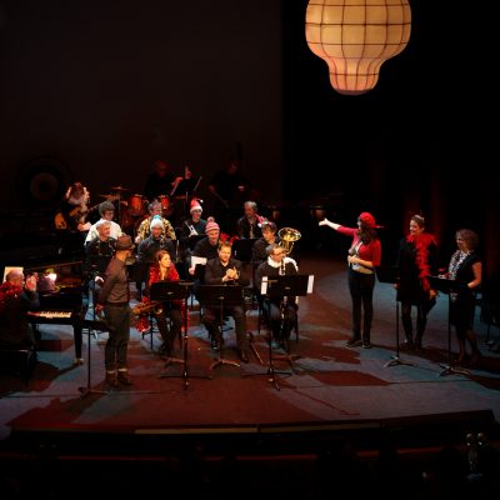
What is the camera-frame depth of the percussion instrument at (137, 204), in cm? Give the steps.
Edge pixels: (137, 193), (137, 216)
Physical span across the line of sight ≈ 37.1 cm
Apparent span = 216 - 193 = 23 px
Focal length ≈ 1010 px
Depth = focal length * physical span / apparent span = 1010 * 37.1 / 23 = 1629.2 cm
